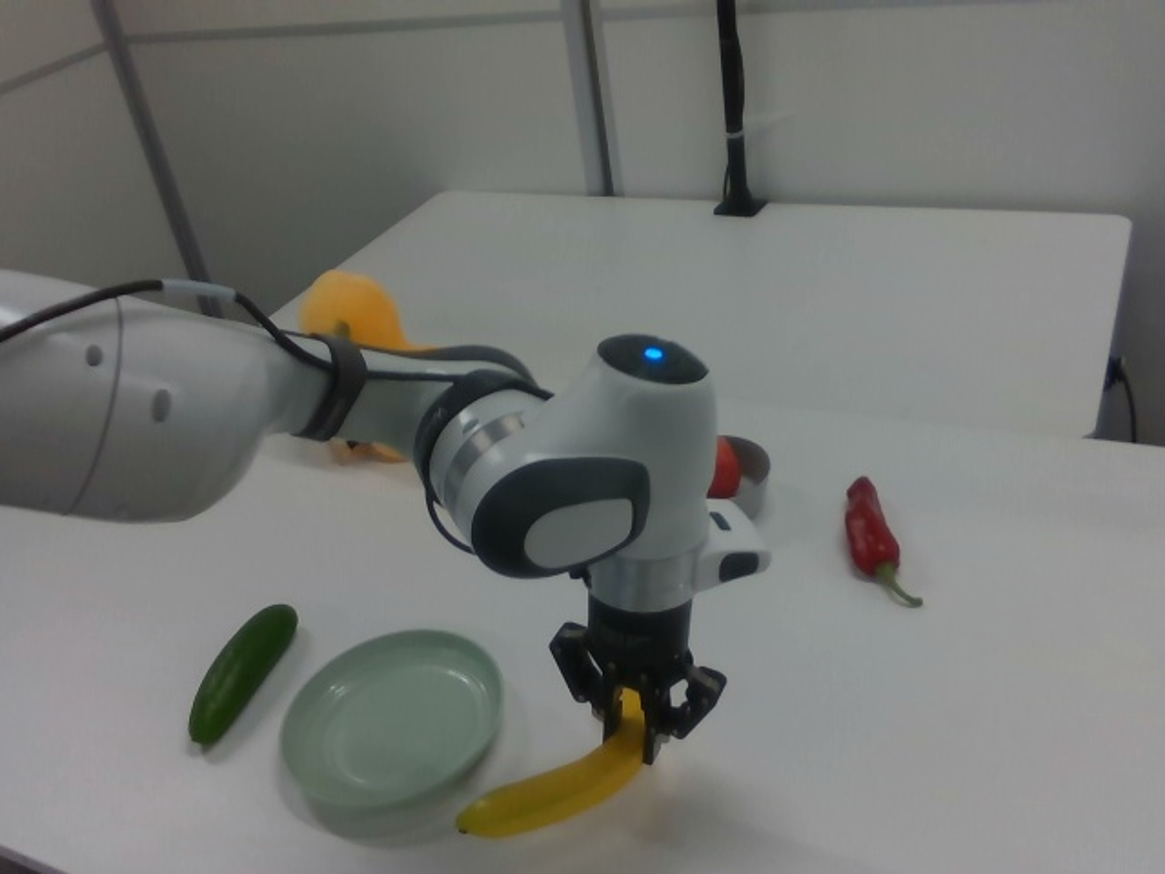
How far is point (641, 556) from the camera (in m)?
0.71
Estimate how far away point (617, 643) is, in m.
0.77
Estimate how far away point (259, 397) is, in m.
0.55
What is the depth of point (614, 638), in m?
0.77
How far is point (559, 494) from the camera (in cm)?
63.2
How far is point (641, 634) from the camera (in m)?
0.76
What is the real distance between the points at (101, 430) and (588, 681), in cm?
47.1
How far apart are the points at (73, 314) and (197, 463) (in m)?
0.09
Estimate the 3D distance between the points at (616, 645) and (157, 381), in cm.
38.3
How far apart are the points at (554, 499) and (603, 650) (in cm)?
19.0
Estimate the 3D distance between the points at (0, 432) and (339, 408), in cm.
23.0
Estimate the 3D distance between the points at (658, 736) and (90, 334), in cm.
52.5
